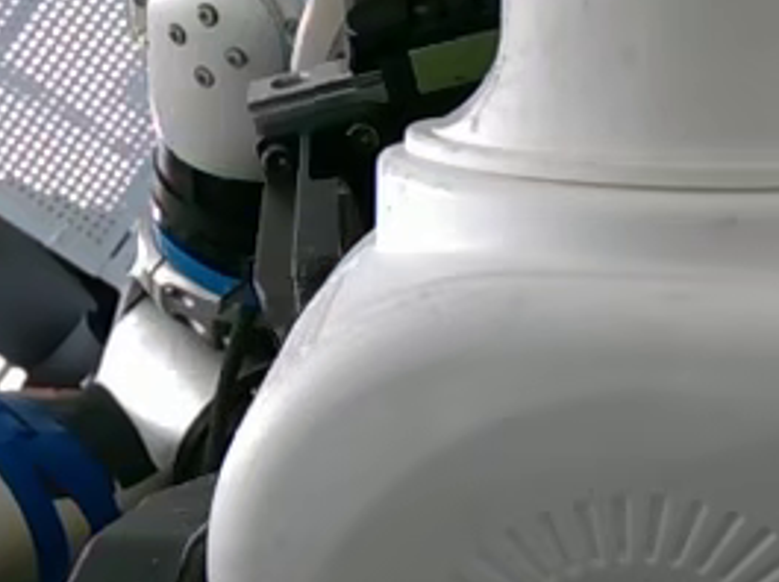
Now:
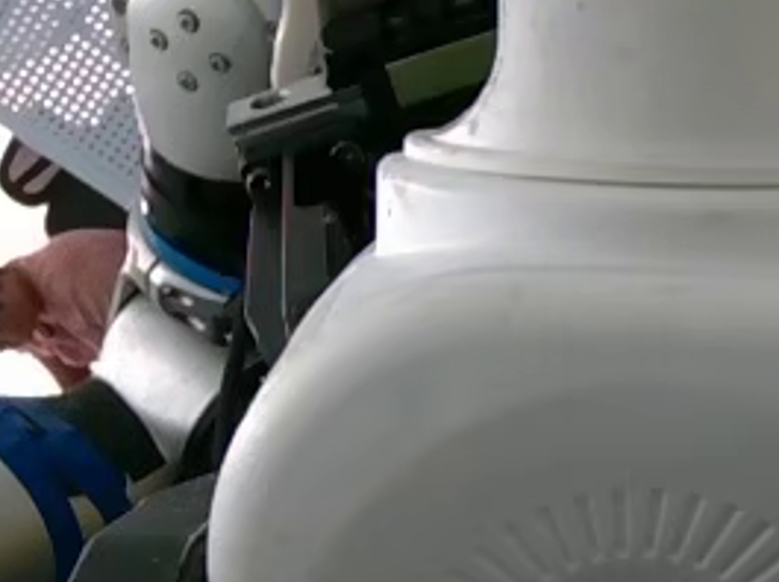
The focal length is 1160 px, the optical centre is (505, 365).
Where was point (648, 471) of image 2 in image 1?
moved
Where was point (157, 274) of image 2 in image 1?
moved
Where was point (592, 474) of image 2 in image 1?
moved
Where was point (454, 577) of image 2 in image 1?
moved
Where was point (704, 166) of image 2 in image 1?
moved
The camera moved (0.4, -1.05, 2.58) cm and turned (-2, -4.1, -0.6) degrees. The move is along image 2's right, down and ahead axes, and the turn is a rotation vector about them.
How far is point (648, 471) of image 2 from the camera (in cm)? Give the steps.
Match in image 1: it moved, so can't triangulate
Estimated depth ≈ 7.2 cm
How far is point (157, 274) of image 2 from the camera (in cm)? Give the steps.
Match in image 1: it moved, so can't triangulate
Estimated depth ≈ 34.5 cm
